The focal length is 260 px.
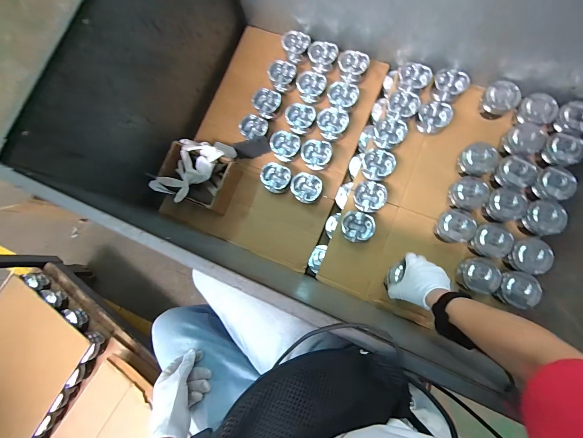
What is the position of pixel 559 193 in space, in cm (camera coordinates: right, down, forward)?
(64.2, -6.1, 62.9)

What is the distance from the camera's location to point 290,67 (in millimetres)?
797

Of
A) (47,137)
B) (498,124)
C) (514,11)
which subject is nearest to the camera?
(47,137)

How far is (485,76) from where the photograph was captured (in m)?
0.715

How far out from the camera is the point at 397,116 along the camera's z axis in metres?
0.742

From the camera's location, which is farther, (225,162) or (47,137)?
(225,162)

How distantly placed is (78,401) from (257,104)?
1.032 meters

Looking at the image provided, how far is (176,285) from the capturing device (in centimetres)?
105.7

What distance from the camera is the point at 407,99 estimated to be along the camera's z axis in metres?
0.736

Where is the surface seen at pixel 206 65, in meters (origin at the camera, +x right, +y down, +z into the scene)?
(-0.266, -0.479, 0.821)

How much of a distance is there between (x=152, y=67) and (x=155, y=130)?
154mm

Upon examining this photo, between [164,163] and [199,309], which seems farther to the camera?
[164,163]

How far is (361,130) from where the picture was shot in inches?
30.78

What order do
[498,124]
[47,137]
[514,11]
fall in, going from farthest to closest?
1. [498,124]
2. [514,11]
3. [47,137]

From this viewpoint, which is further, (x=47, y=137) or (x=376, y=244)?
(x=376, y=244)

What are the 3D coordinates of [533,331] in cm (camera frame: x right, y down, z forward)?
(30.2, 14.0, 32.8)

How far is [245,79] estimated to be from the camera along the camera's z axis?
0.885 meters

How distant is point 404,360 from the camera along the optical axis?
0.321m

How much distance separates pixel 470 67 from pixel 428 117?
16.8 cm

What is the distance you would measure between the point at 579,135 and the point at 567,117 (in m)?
0.053

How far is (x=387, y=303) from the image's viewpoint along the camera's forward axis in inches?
27.13

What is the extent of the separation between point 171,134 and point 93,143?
229mm

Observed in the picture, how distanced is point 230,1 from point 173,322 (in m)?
0.901
